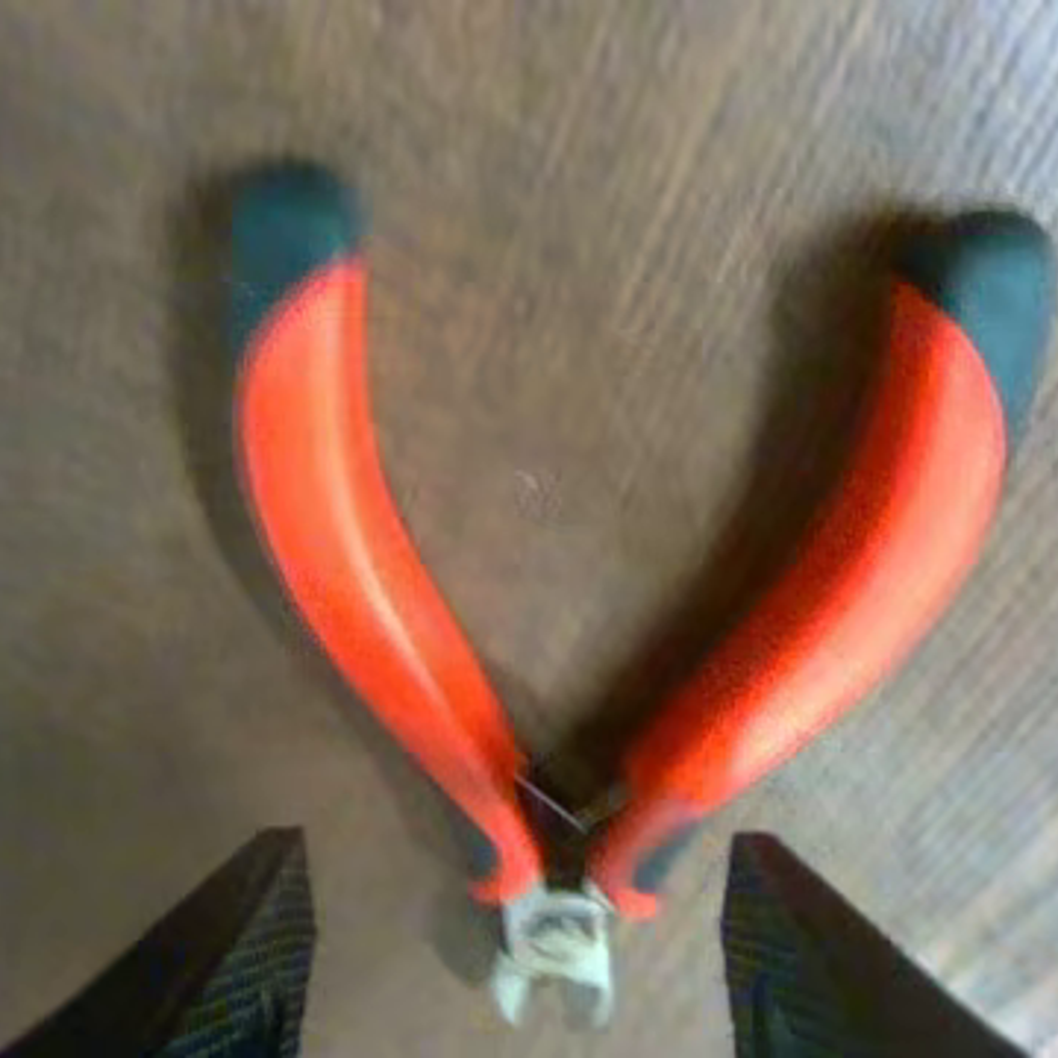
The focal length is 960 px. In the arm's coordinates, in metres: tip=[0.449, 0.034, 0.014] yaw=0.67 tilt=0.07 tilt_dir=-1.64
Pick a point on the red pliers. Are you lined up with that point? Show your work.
Red pliers: at (850, 606)
Going straight down, the gripper lands at: (511, 780)
Error right in the picture ~ 0.033 m
Error up in the picture ~ 0.025 m
Picture right, in the arm's axes = (cos(yaw), sin(yaw)) = (cos(0.67), sin(0.67)) = (0.784, 0.621)
Picture up, in the arm's axes = (-sin(yaw), cos(yaw)) = (-0.621, 0.784)
Move = error right * picture right + error up * picture up = 0.033 * (0.784, 0.621) + 0.025 * (-0.621, 0.784) = (0.010, 0.040) m
Target = tip + move = (0.449, 0.034) + (0.010, 0.040) = (0.459, 0.074) m
Length of the move = sqrt(0.010**2 + 0.040**2) = 0.041 m
Lined up (within 0.02 m)? 0.041 >= 0.02, so no
